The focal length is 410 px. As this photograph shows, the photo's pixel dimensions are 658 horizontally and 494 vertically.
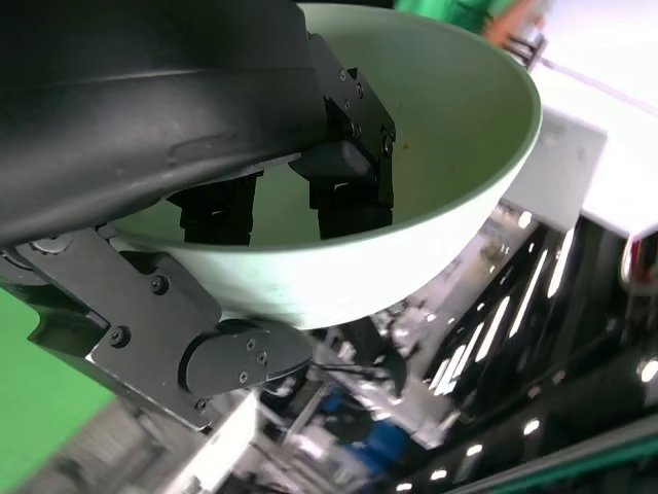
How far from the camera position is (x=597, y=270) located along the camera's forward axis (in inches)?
193.50

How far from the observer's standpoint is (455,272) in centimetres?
590.8

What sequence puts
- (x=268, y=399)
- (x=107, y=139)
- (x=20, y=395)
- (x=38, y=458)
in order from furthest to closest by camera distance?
1. (x=268, y=399)
2. (x=38, y=458)
3. (x=20, y=395)
4. (x=107, y=139)

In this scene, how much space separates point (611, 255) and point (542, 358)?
1520mm

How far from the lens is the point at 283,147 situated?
7.8 centimetres

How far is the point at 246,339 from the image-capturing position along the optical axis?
0.339ft

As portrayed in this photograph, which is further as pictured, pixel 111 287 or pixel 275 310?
pixel 275 310

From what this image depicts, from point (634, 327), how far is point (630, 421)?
966mm

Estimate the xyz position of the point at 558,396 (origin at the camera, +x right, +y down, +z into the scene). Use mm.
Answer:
(2445, 1630, 4359)

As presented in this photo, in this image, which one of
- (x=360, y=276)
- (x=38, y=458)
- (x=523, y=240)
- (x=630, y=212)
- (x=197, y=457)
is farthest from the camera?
(x=523, y=240)

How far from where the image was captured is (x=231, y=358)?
99 mm

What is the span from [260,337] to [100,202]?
0.204 feet

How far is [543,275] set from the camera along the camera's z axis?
533.6 centimetres

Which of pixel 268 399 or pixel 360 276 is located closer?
pixel 360 276

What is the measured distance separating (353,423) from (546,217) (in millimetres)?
2510

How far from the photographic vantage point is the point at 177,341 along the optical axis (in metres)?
0.086

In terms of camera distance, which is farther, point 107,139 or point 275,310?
point 275,310

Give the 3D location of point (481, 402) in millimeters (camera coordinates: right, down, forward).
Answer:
(2079, 2207, 5692)

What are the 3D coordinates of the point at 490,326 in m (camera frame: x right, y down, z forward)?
(2.184, 1.109, 5.641)

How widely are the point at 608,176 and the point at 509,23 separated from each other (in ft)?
4.533

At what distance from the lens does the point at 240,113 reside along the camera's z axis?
0.068 meters

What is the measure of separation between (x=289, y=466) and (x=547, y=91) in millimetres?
4693

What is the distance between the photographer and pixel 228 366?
0.098 meters
